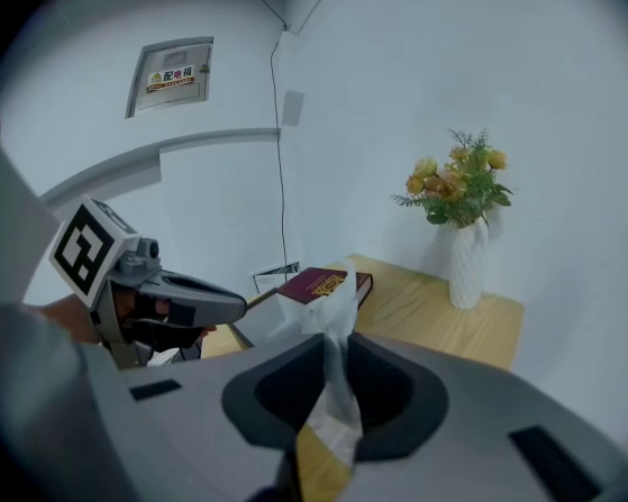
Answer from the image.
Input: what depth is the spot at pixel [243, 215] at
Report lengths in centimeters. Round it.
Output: 90
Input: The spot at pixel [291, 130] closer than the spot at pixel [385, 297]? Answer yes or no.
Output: No.
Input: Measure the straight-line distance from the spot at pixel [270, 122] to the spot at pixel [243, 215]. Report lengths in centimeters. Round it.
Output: 54
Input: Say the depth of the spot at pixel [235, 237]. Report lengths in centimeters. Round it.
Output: 90
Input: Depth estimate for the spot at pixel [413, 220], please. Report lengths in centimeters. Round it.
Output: 41
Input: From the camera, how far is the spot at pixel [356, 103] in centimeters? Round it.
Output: 45
